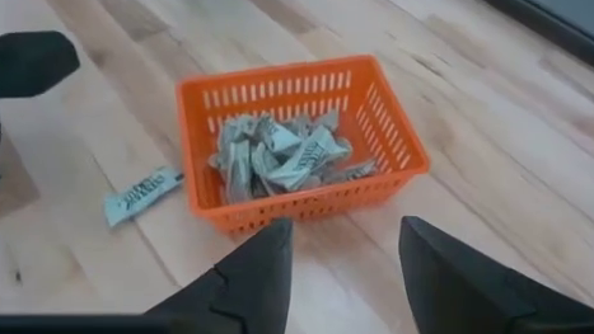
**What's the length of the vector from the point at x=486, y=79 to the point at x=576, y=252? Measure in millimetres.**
Straight line: 181 mm.

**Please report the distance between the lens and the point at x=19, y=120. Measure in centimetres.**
Looks like 34.3 cm.

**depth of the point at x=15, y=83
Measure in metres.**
I'd say 0.236 m.

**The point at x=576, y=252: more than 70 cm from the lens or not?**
no

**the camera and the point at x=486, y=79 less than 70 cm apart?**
yes

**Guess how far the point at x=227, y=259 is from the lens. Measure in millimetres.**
79 mm.

